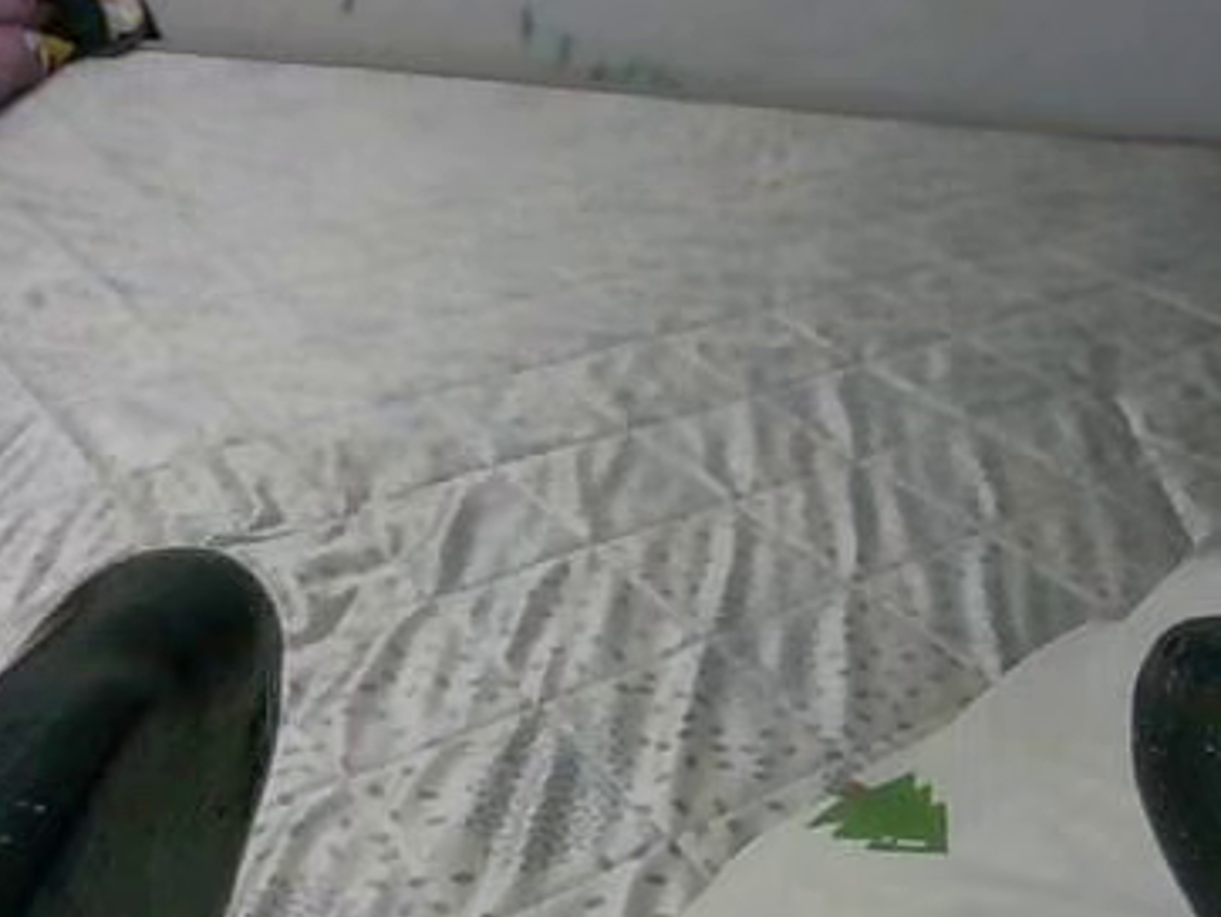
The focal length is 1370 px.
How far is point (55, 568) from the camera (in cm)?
70.4
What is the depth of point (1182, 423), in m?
0.883
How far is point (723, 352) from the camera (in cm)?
92.9
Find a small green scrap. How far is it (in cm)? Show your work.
Pixel: (892, 817)
Edge pixels: (825, 810), (946, 817)
Size in pixels = √((946 − 825)² + (817 − 810)²) = 121 px
Real size ≈ 3.9 cm
Depth = focal length × real size ÷ size in pixels = 1370 × 3.9 ÷ 121 = 44.2 cm
